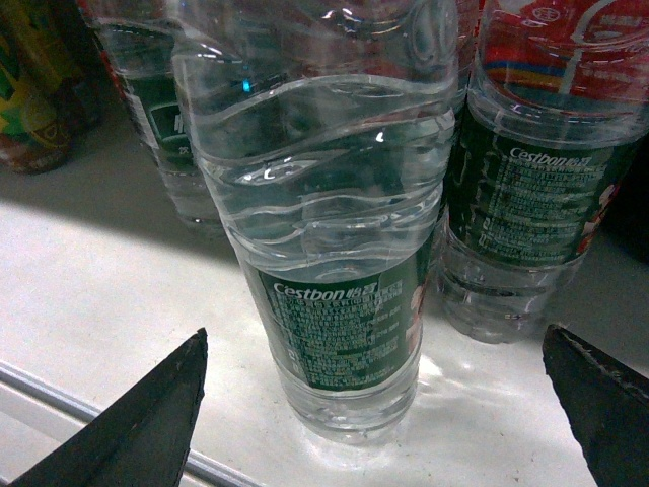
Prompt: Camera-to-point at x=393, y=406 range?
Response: 0.157 metres

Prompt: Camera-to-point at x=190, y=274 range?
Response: 0.266 metres

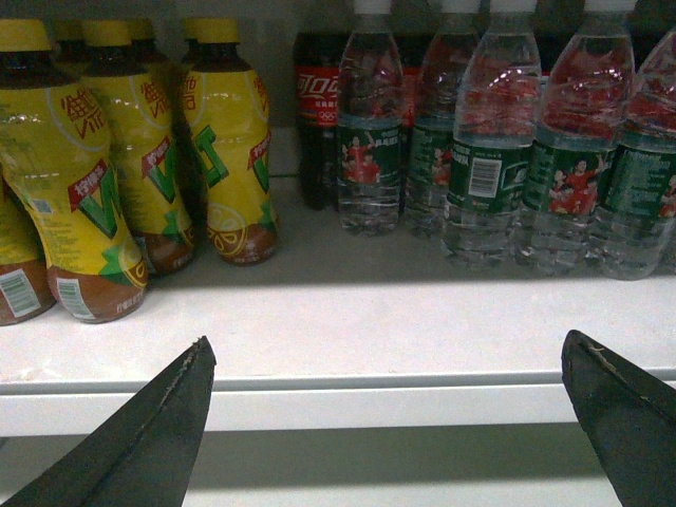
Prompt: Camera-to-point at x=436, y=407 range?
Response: 0.283 metres

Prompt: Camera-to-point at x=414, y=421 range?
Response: 0.286 metres

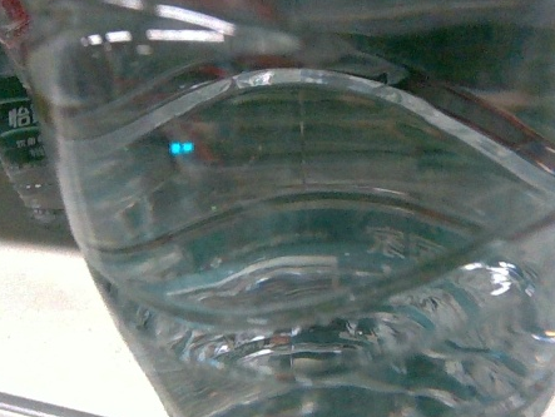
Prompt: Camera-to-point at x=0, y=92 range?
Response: 0.302 metres

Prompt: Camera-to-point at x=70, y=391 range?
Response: 0.253 metres

